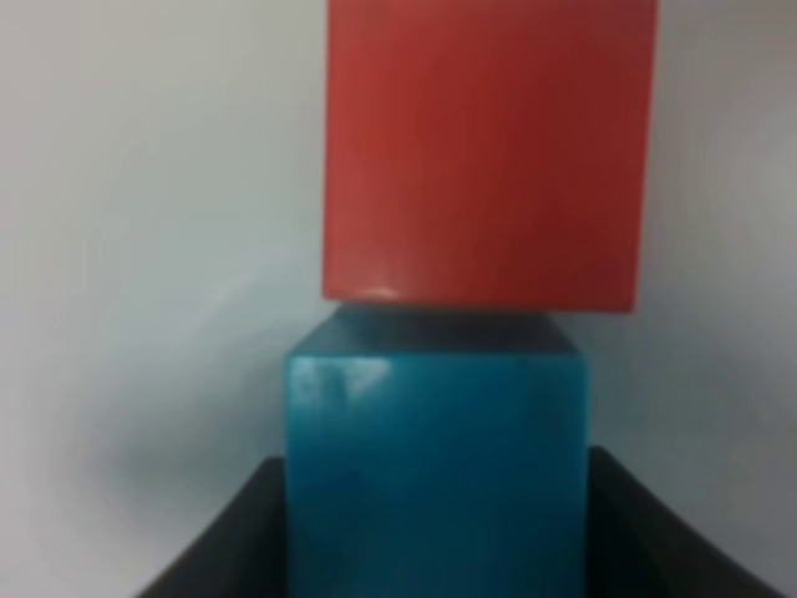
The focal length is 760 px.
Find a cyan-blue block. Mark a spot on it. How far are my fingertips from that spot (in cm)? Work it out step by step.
Where the fingertips would meet: pixel (416, 489), depth ≈ 12.0 cm
Cyan-blue block: pixel (436, 461), depth ≈ 10.4 cm
Forward = object depth - fingertip depth = 10.4 - 12.0 = -1.6 cm
Right of the fingertips ≈ 0.2 cm
Down from the fingertips ≈ -0.8 cm
Distance = √(forward² + right² + down²) = √((-1.6)² + 0.2² + (-0.8)²) = 1.8 cm
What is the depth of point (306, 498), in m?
0.10
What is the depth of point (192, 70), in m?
0.14
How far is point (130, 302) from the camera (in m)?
0.14
